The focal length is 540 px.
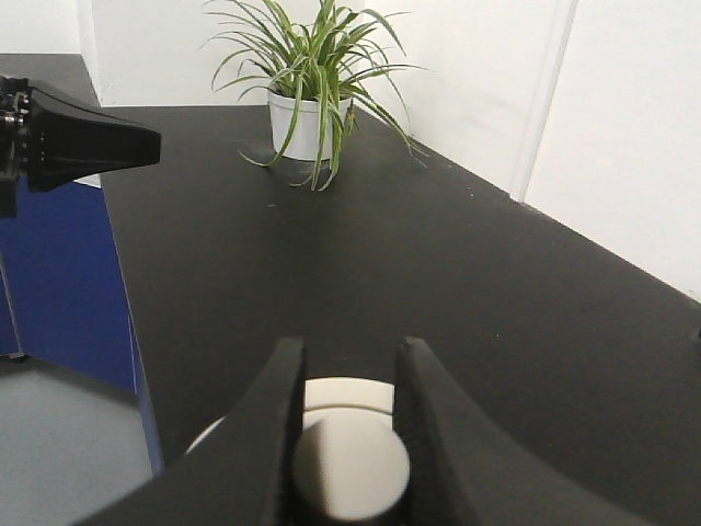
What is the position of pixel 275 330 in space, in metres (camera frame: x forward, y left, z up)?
(0.623, 0.087, -0.098)

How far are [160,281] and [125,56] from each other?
830mm

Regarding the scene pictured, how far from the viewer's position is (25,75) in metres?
1.54

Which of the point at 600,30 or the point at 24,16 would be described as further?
the point at 24,16

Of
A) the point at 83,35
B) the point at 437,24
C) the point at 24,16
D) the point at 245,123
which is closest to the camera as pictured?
the point at 437,24

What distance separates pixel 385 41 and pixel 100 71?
0.69m

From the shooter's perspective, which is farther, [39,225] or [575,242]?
[39,225]

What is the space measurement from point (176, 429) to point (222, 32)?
112.1cm

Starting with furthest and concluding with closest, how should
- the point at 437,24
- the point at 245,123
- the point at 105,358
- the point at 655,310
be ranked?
the point at 105,358, the point at 245,123, the point at 437,24, the point at 655,310

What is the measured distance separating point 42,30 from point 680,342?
77.83 inches

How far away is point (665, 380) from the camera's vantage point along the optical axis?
61.4cm

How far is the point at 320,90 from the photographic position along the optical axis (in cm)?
101.5

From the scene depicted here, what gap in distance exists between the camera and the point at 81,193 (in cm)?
117.1

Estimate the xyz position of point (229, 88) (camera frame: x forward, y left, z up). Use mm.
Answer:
(1427, 320, 417)

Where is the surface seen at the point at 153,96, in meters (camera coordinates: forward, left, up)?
(1.359, 0.493, 0.374)

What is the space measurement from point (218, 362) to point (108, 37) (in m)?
1.01

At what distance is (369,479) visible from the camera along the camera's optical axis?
0.09 metres

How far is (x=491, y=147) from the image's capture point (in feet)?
3.69

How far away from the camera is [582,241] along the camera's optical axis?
3.018 ft

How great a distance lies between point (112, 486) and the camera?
1269 millimetres

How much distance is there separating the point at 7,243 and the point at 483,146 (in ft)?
3.80

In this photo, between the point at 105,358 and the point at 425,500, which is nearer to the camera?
the point at 425,500

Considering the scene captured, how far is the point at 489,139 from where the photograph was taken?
1.13 meters
